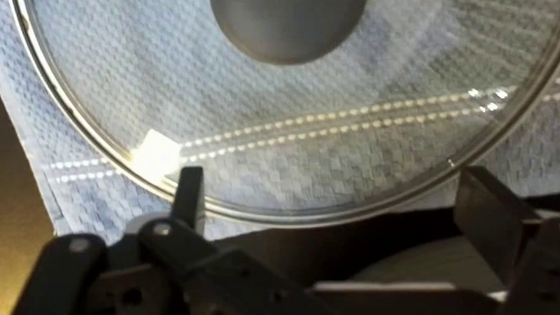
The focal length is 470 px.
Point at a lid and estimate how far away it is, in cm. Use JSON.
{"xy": [232, 72], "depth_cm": 24.1}
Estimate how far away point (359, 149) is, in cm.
25.3
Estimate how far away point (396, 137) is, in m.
0.249
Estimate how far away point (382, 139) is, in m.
0.250
